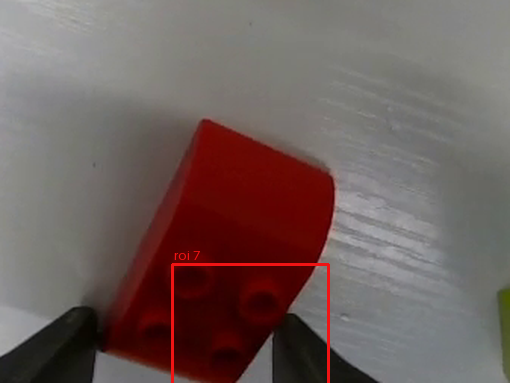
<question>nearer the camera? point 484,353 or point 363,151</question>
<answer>Point 363,151</answer>
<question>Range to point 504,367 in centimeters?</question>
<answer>16.2 centimeters</answer>
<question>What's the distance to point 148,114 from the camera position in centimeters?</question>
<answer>12.2 centimeters</answer>
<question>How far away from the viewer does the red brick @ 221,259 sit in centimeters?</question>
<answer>11.7 centimeters</answer>
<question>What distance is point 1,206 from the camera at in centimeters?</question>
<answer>12.8 centimeters</answer>
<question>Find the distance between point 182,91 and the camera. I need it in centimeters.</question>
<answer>12.0 centimeters</answer>
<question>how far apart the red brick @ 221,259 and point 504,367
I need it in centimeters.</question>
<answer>9.3 centimeters</answer>
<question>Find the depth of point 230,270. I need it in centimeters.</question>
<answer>11.8 centimeters</answer>
